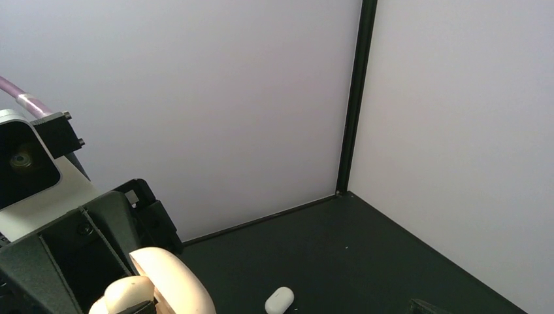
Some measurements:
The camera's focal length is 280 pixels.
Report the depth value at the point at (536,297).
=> 21.1 inches
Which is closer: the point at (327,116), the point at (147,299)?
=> The point at (147,299)
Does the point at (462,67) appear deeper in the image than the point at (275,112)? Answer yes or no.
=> No
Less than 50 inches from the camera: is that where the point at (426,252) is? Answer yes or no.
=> Yes
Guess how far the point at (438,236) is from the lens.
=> 27.5 inches
